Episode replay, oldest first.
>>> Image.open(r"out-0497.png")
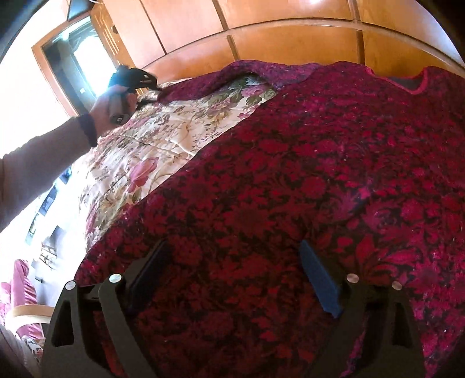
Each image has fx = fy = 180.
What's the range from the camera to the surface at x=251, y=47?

398 mm

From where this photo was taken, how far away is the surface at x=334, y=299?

59 mm

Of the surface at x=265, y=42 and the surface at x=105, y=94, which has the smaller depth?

the surface at x=105, y=94

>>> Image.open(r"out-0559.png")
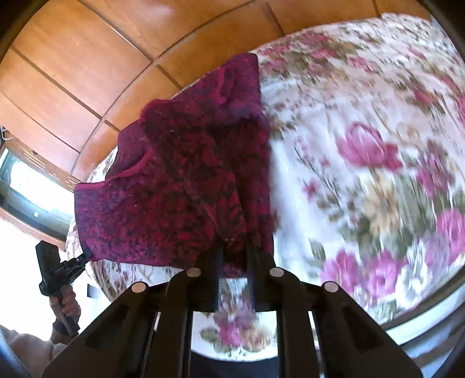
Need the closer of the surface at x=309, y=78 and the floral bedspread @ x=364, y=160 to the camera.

the floral bedspread @ x=364, y=160

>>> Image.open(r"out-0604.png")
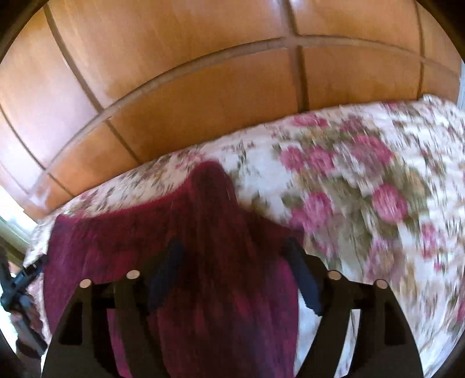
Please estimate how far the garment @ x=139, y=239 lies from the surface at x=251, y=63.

312 mm

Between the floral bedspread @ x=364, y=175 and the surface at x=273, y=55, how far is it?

231 mm

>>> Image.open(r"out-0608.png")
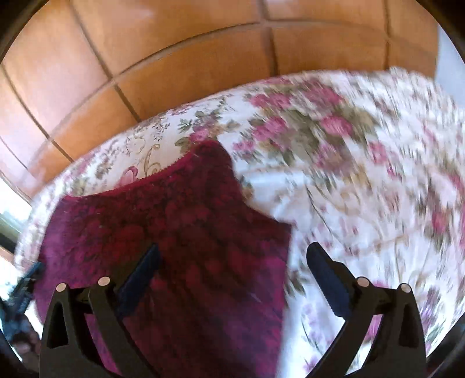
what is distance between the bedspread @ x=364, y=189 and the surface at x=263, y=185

121 mm

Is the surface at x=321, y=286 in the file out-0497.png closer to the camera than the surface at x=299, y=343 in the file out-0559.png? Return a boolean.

false

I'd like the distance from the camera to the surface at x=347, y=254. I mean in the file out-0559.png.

112 mm

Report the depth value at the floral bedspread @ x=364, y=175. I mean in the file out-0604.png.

178 mm

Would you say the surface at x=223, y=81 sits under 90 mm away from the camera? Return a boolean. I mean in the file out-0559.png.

false

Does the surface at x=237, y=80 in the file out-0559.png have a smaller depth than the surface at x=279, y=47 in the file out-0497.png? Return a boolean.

true

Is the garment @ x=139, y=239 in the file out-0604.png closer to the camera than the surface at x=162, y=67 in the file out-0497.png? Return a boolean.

true

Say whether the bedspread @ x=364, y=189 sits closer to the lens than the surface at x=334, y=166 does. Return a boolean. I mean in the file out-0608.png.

true

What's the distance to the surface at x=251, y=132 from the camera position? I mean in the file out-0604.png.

288 mm

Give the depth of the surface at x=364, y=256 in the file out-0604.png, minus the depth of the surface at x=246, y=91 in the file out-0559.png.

-76 mm

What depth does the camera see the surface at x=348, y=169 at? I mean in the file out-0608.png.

184 mm

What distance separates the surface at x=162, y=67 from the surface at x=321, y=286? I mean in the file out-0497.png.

950 mm

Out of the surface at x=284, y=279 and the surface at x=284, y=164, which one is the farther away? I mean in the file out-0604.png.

the surface at x=284, y=164

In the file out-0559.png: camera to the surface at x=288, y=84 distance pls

234 mm

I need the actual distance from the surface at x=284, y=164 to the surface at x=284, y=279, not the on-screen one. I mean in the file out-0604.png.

146 mm

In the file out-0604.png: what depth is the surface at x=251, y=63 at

237 mm

